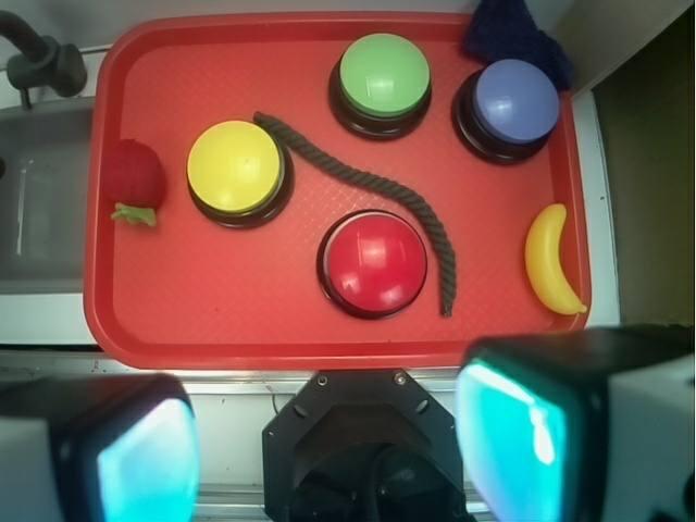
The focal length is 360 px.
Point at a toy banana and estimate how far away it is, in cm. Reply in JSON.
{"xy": [554, 262], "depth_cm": 26.3}
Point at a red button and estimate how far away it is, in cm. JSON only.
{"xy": [372, 262], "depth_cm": 25.0}
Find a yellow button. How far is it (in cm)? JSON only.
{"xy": [236, 168], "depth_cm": 25.5}
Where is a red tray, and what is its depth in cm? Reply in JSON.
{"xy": [219, 315], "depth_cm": 28.0}
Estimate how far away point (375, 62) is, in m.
0.266
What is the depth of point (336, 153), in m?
0.291
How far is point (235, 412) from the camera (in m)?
0.276
